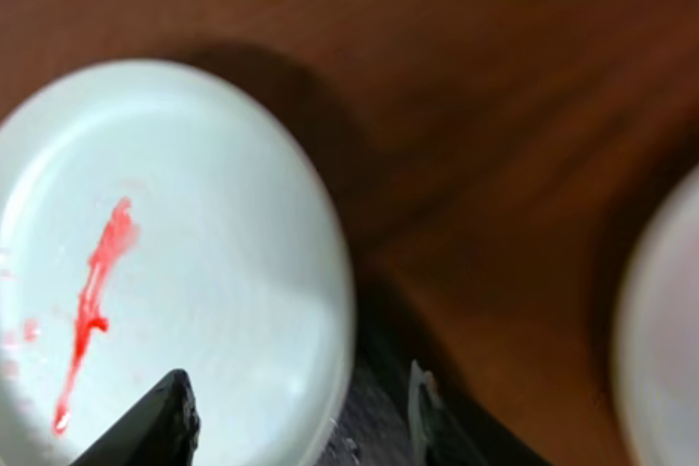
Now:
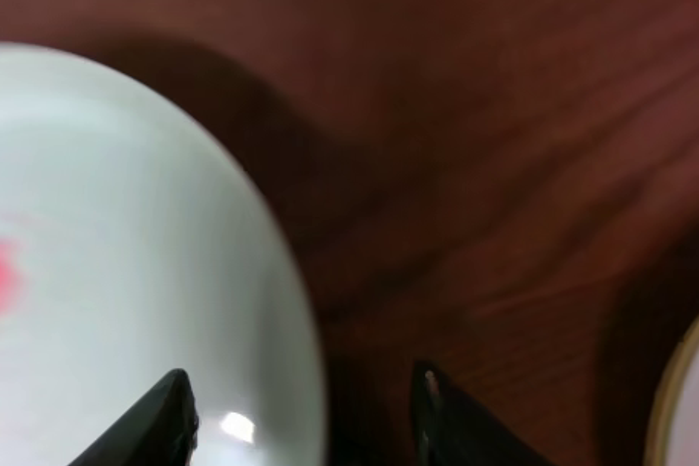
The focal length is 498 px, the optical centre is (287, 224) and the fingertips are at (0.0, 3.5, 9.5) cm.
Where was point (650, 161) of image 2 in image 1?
[636, 98]
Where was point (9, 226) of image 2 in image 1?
[128, 191]
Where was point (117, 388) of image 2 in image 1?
[209, 306]
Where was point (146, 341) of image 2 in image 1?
[228, 271]
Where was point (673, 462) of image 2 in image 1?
[640, 341]
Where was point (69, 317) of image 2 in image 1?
[173, 259]
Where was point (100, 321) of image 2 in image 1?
[195, 260]
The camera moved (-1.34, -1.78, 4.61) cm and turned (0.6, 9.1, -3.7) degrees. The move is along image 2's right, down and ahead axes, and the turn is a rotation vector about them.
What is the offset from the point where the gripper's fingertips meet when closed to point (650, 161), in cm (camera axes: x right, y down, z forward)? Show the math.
In image 1: (636, 98)
Lens distortion: small
With the camera's turn undone = (636, 98) rotated by (-0.6, -9.1, 3.7) degrees = (535, 133)
Disparity in x = 535 - 650 = -115 px
Pixels from centre = 535 - 287 = 248 px
Depth = (focal length * move right - pixels from centre * move ahead) / disparity = (498 * (-1.34) - 248 * 4.61) / (-115) = (-667.32 - 1143.28) / (-115) = -1810.6 / (-115) = 15.7 cm
Right of the camera ~ 11.6 cm
Down from the camera ~ -2.0 cm
Offset = (right, down, depth) - fingertips = (11.6, -2.0, 15.7) - (0.0, 3.5, 9.5) = (11.6, -5.5, 6.2) cm
Between the fingers? no
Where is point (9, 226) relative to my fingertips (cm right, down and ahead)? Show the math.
In image 1: (128, 191)
Lens distortion: small
With the camera's turn undone = (128, 191) rotated by (-0.6, -9.1, 3.7) degrees = (38, 181)
Disparity in y = 181 - 226 = -45 px
Pixels from centre = 181 - 224 = -43 px
Depth = (focal length * move down - pixels from centre * move ahead) / disparity = (498 * (-1.78) - (-43) * 4.61) / (-45) = (-886.44 - (-198.23)) / (-45) = -688.21 / (-45) = 15.3 cm
Right of the camera = (x - centre x) * depth / focal length = (9 - 287) * 15.3 / 498 = -8.5 cm
Down from the camera = (y - centre y) * depth / focal length = (226 - 224) * 15.3 / 498 = 0.1 cm
Offset = (right, down, depth) - fingertips = (-8.5, 0.1, 15.3) - (0.0, 3.5, 9.5) = (-8.5, -3.4, 5.8) cm
Between the fingers? no
